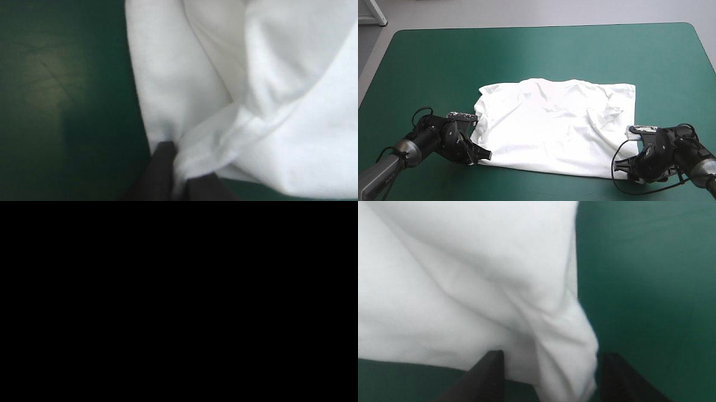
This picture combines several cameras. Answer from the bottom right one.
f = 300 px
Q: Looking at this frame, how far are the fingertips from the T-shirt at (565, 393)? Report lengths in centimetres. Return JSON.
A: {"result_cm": 1.1}
